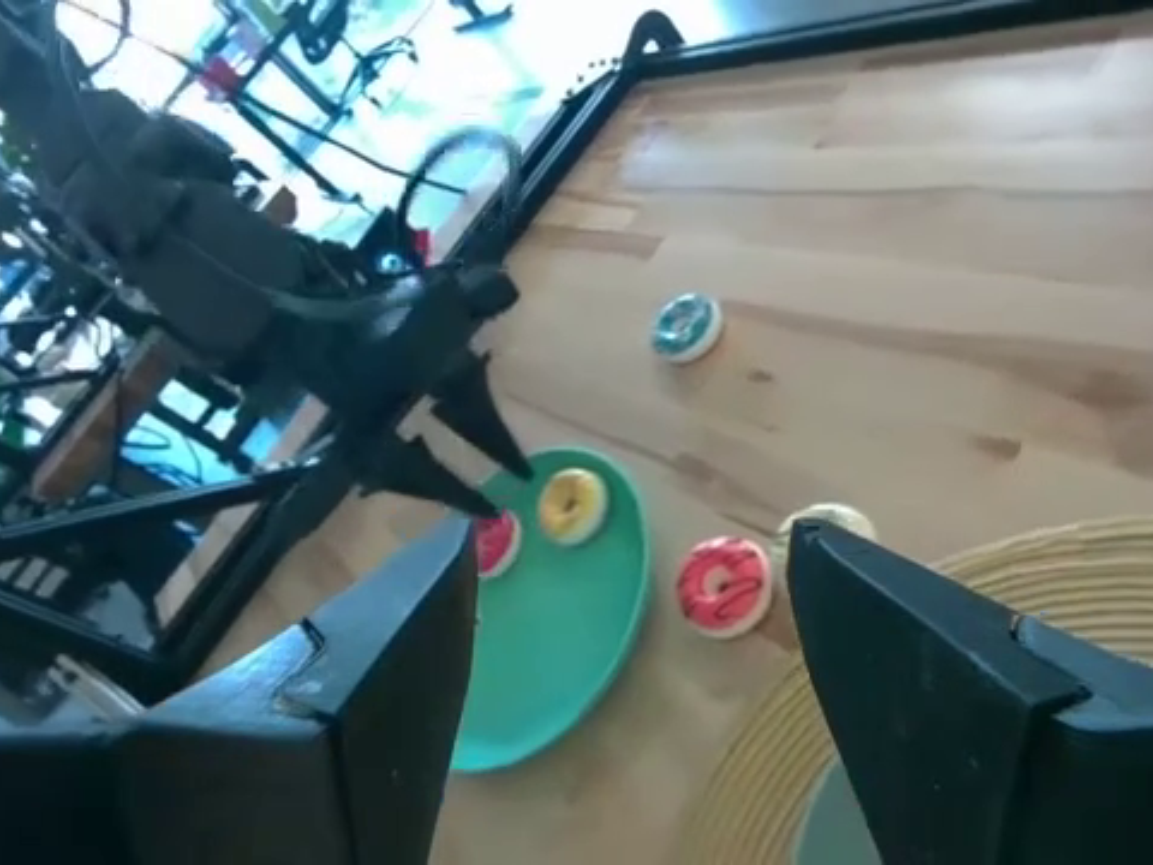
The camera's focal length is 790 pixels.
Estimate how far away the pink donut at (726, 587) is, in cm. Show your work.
Real size ≈ 4.7 cm
Opposite edges: (715, 538), (734, 635)
Size in pixels = √((734 − 715)² + (635 − 538)²) = 99 px
Depth = focal length × real size / size in pixels = 790 × 4.7 / 99 = 37.5 cm
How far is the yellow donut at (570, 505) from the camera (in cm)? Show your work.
Real size ≈ 4.6 cm
Opposite edges: (572, 469), (572, 544)
Size in pixels = 544 − 469 = 75 px
Depth = focal length × real size / size in pixels = 790 × 4.6 / 75 = 48.5 cm
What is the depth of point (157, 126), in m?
0.371
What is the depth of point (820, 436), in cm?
41.0
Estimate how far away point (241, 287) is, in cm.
37.0
